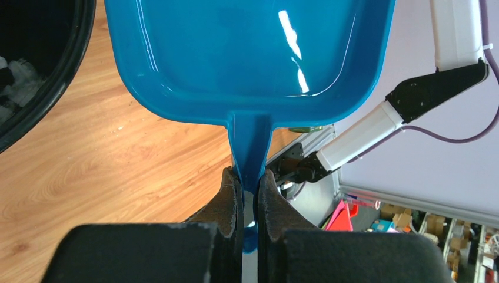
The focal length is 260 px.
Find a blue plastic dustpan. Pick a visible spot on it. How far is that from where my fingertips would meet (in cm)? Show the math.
Where the fingertips would meet: at (251, 174), depth ≈ 14.9 cm
Blue plastic dustpan: at (253, 67), depth ≈ 12.8 cm
Forward = object depth - fingertip depth = 12.8 - 14.9 = -2.1 cm
Right of the fingertips ≈ 0.1 cm
Down from the fingertips ≈ -5.6 cm
Straight-line distance = √(forward² + right² + down²) = √((-2.1)² + 0.1² + (-5.6)²) = 6.0 cm
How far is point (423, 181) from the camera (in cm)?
76.9
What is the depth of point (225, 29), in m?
0.122
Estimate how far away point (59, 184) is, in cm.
34.8
